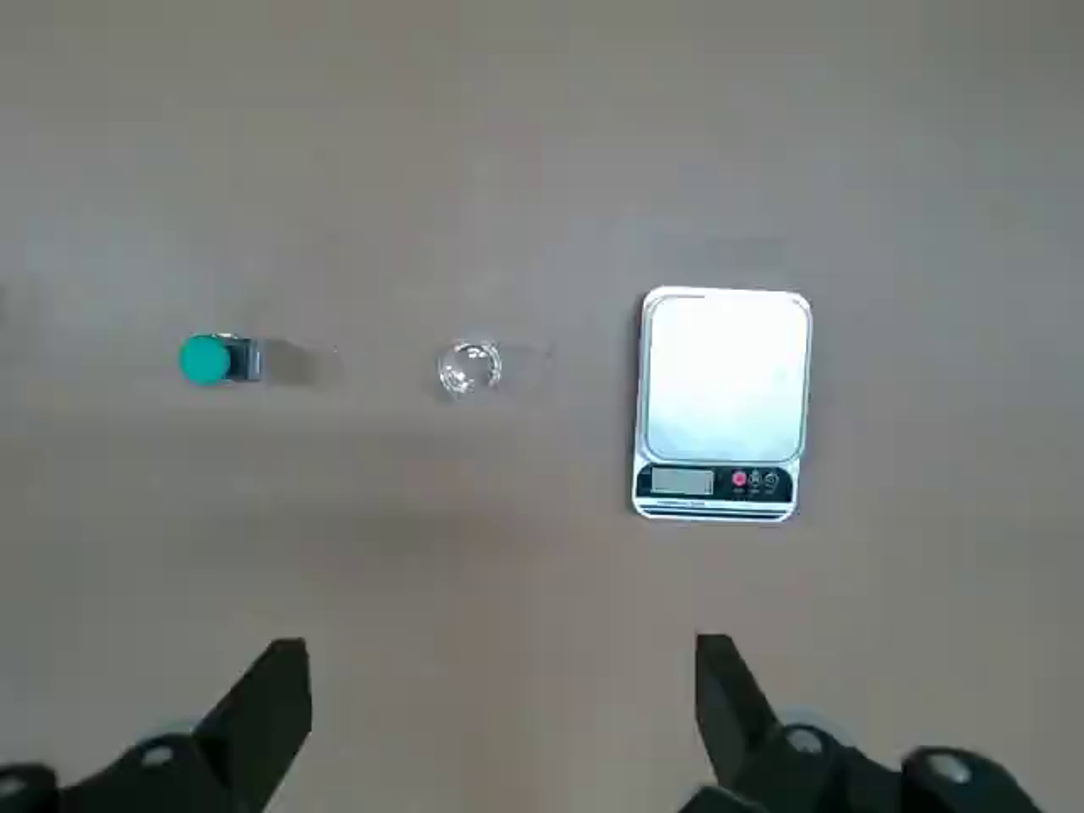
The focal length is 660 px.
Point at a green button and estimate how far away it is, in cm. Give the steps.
Position in the image: (205, 356)
Edges: (180, 360), (229, 360)
Apparent span = 229 - 180 = 49 px
Actual span ~ 3.8 cm
Distance from the camera = focal length * actual span / apparent span = 660 * 3.8 / 49 = 51.2 cm
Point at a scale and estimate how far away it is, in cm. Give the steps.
Position in the image: (724, 354)
Edges: (714, 521), (728, 289)
Apparent span = sqrt((728 - 714)**2 + (521 - 289)**2) = 232 px
Actual span ~ 20.2 cm
Distance from the camera = focal length * actual span / apparent span = 660 * 20.2 / 232 = 57.5 cm
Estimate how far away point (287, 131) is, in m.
0.56
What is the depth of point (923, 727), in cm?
62.2
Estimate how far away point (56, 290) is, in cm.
57.0
